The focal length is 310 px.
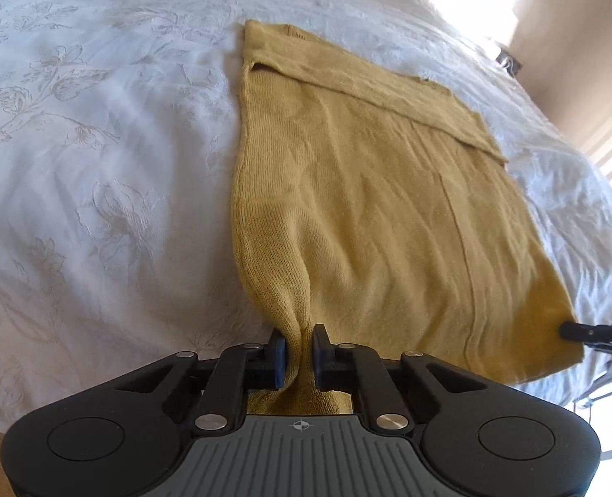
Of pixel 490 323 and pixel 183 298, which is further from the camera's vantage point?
pixel 490 323

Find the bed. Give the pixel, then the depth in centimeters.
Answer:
(98, 151), 17.1 centimeters

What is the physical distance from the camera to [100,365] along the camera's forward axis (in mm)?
126

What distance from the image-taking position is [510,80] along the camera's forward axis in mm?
945

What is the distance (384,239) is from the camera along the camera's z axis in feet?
0.72

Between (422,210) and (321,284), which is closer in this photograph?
(321,284)

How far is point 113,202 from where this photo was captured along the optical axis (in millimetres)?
159

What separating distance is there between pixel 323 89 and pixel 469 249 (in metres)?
0.23

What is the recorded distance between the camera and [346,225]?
21.5cm

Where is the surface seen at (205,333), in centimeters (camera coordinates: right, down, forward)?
(-5.4, 4.5, 15.2)

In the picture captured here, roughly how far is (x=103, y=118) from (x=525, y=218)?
1.582 feet

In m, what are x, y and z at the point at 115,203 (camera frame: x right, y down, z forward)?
(-0.116, -0.029, 0.159)

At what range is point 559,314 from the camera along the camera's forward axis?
0.806ft

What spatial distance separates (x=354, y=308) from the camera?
0.615ft

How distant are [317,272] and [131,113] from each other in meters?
0.19

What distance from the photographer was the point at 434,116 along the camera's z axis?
1.214ft

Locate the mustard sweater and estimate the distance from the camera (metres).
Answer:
(365, 201), 0.235 metres

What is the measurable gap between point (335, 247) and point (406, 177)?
0.402 ft

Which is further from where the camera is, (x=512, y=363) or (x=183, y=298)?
(x=512, y=363)
